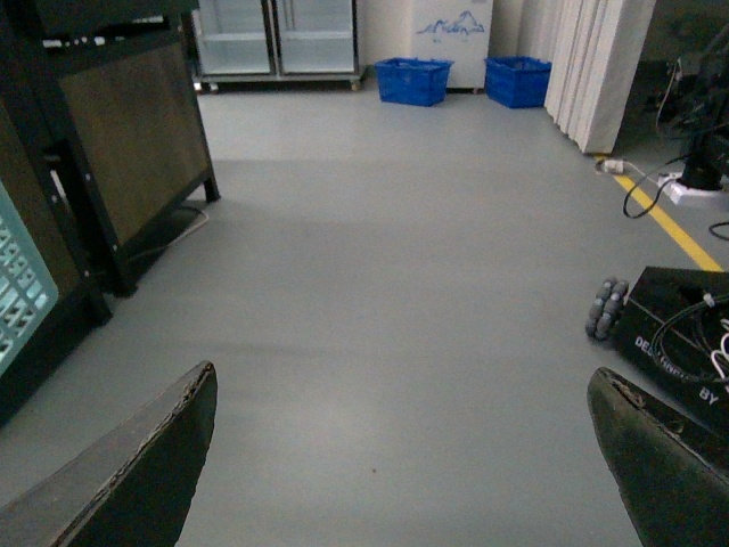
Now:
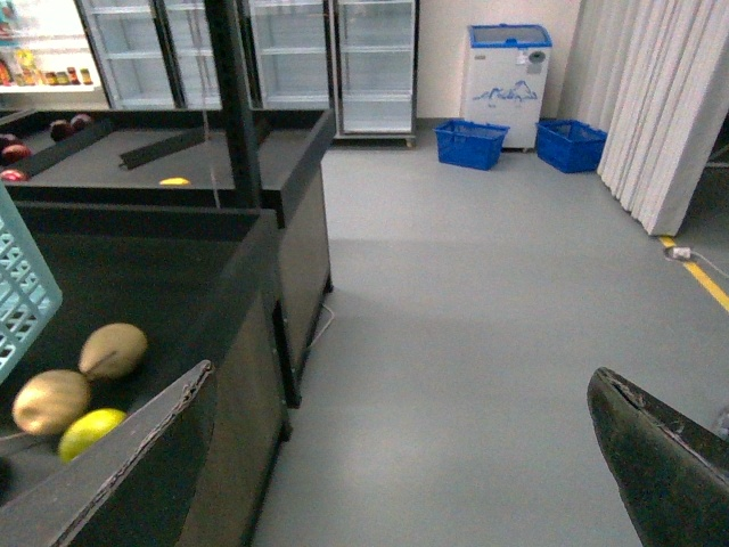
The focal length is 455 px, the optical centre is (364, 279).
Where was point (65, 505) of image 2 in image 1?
on the gripper
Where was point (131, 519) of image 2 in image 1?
on the gripper
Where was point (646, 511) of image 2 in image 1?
on the gripper
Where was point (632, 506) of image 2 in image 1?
on the gripper
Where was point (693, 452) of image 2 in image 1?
on the gripper
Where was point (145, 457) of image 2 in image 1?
on the gripper
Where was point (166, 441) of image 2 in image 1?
on the gripper
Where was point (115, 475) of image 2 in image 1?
on the gripper
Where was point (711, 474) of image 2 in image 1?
on the gripper
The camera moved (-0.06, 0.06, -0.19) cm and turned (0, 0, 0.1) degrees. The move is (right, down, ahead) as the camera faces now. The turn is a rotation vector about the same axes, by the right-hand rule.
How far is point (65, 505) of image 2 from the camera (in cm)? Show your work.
Same point in image 1: it moves with the camera, so can't triangulate
Estimated depth ~ 6.1 cm
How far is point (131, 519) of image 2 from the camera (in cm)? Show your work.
Same point in image 1: it moves with the camera, so can't triangulate
Estimated depth ~ 7.0 cm
